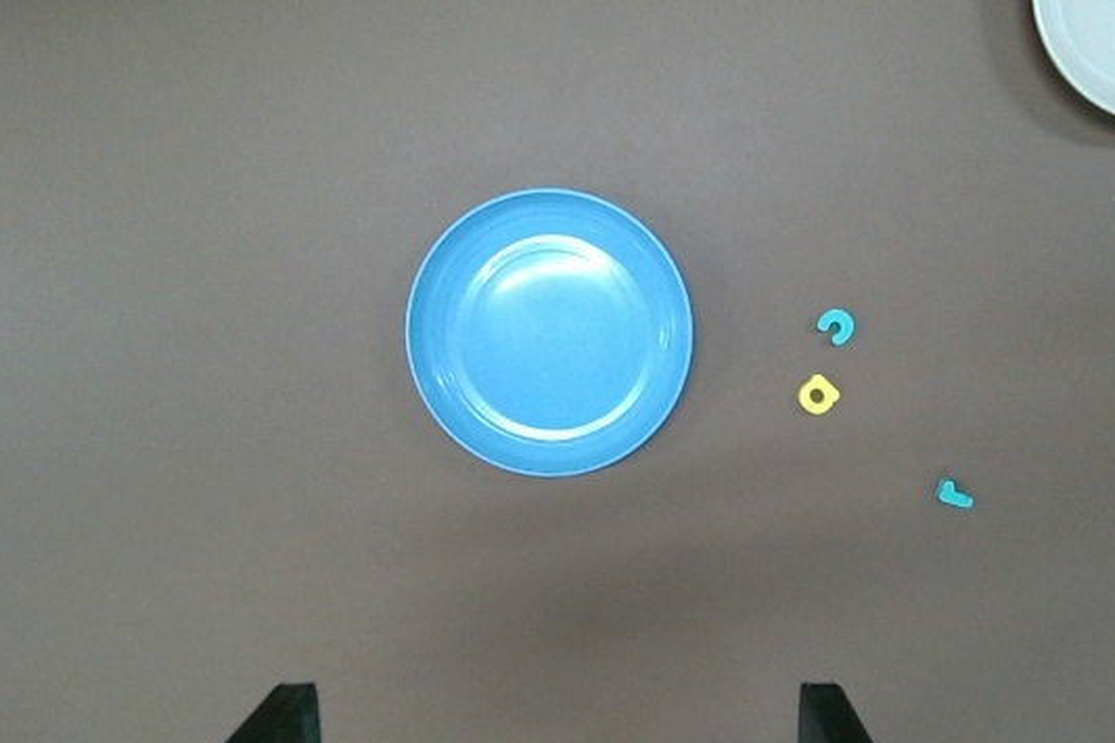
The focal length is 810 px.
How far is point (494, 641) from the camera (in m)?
0.611
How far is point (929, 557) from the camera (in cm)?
59.9
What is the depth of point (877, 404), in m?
0.585
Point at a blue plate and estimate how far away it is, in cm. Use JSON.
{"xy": [549, 310], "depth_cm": 57.5}
